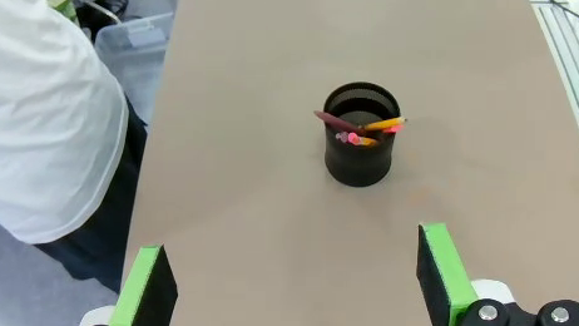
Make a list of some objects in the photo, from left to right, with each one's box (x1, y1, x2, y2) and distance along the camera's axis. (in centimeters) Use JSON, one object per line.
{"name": "clear plastic bin", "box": [95, 14, 174, 123], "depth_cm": 191.4}
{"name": "pencil", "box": [315, 110, 366, 135], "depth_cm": 46.5}
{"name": "black mesh pen holder", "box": [323, 82, 401, 187], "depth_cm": 51.3}

